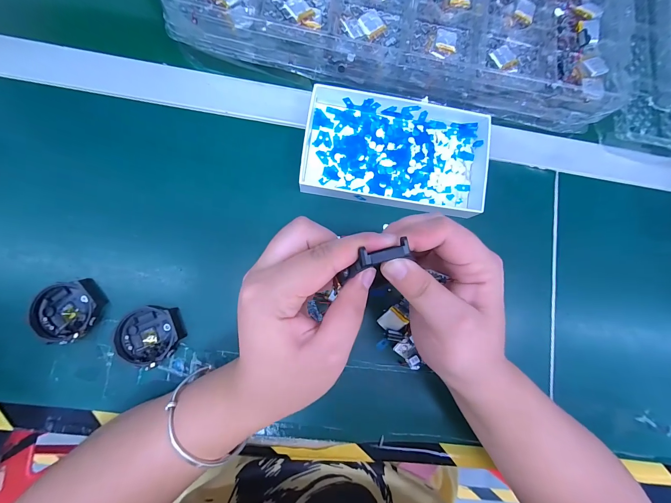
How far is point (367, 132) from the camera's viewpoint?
0.952 ft

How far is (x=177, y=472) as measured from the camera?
7.08 inches

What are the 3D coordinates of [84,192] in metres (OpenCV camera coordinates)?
(-0.241, -0.057, 0.276)

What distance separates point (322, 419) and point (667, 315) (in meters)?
0.404

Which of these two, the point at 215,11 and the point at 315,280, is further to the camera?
the point at 215,11

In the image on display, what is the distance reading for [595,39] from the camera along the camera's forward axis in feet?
0.920

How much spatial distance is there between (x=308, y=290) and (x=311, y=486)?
0.843 ft

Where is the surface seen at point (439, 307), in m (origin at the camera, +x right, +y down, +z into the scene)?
(0.057, 0.030, 0.156)

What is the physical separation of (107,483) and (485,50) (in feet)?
1.511

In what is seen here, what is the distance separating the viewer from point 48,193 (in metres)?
0.270

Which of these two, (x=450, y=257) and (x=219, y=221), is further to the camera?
(x=219, y=221)

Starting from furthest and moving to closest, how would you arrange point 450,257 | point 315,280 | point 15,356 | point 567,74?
point 567,74
point 15,356
point 450,257
point 315,280

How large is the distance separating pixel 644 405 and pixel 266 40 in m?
0.519

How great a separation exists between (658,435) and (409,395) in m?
0.256

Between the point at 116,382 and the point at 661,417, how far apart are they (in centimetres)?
52.2

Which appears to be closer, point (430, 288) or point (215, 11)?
point (430, 288)

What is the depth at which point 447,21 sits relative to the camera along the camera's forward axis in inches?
11.31

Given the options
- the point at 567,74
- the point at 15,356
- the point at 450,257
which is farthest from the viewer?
the point at 567,74

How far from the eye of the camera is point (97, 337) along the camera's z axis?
9.81 inches

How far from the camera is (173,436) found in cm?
17.4

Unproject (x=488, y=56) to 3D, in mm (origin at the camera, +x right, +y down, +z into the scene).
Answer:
(152, -194, 285)

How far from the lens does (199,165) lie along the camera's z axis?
0.282 meters

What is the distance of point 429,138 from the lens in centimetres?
29.3
